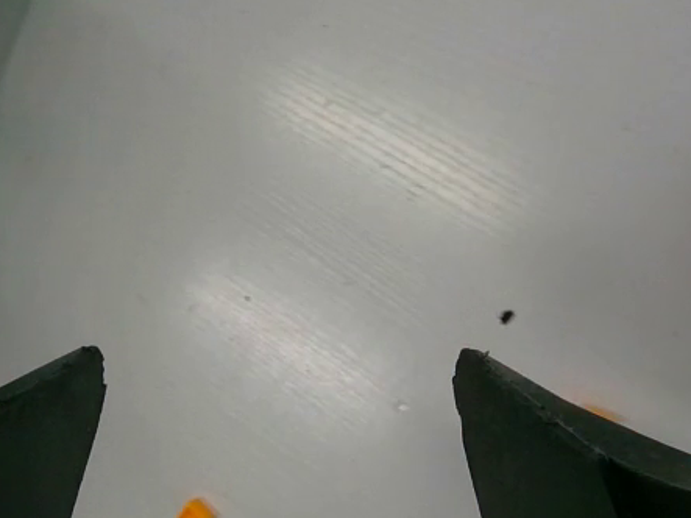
Input: Taking 60 centimeters as the threshold, is the tiny orange brick at column 195, row 515 beyond it from the camera?
Output: No
Input: Straight-line distance, point column 423, row 287 to the tiny orange brick at column 195, row 515? Give it in centimeters.
Output: 19.4 centimeters or so.
Input: distance from camera to point column 687, row 3? Give it in centimeters.
Output: Around 29.0 centimeters.
Input: From this vantage point, how far off is point column 571, row 339? Give it in centimeters.
Output: Maybe 29.9 centimeters.
Input: At what distance from the camera does point column 354, row 158 appear? Give it in centimeters.
Output: Roughly 34.1 centimeters from the viewpoint.
Input: How much farther off is point column 178, row 379 than point column 527, row 283? Give it in centimeters.
Output: Point column 178, row 379 is 6.7 centimeters farther back.
